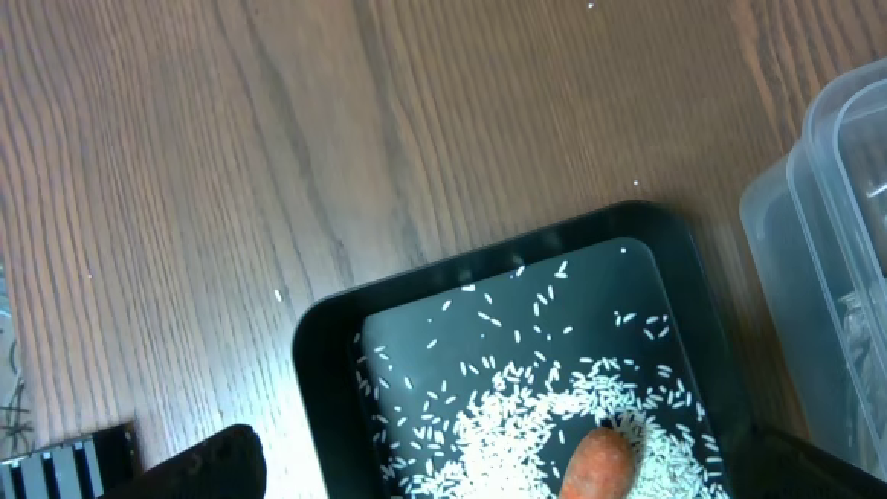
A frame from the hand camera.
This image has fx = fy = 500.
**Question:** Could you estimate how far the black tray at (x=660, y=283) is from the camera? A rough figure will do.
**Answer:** 25 cm.

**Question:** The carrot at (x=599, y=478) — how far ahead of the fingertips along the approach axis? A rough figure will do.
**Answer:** 9 cm.

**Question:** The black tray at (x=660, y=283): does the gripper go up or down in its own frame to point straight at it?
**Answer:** Down.

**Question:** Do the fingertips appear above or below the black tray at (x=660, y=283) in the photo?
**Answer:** Below.

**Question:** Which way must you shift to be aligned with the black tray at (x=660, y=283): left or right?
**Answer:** Right.

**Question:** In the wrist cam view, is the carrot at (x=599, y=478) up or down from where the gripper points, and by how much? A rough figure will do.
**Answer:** Down by 11 cm.

